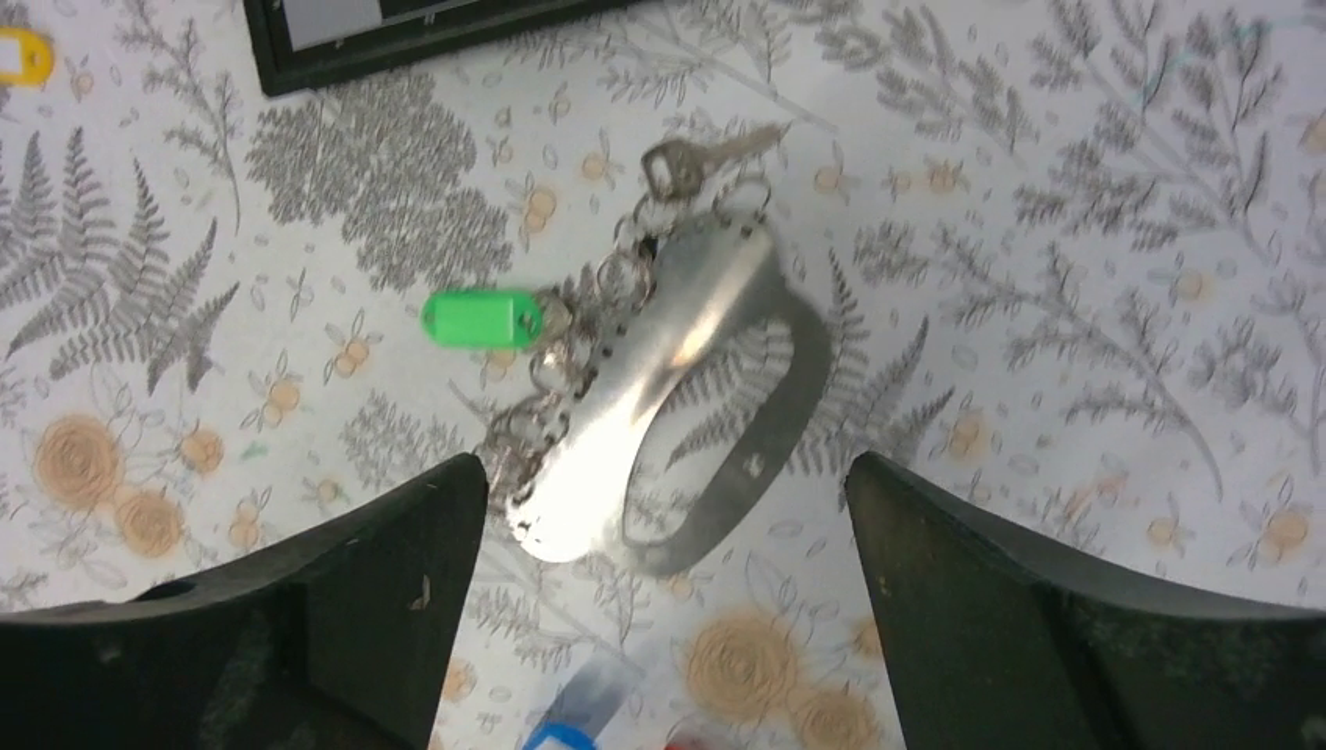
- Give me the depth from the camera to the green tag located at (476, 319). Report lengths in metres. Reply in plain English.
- The camera sees the green tag located at (476, 319) at a depth of 0.261 metres.
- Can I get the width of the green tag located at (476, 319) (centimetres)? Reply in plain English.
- The physical width of the green tag located at (476, 319) comes out to 2.2 centimetres.
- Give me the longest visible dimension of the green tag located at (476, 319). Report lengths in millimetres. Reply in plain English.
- The overall length of the green tag located at (476, 319) works out to 49 millimetres.
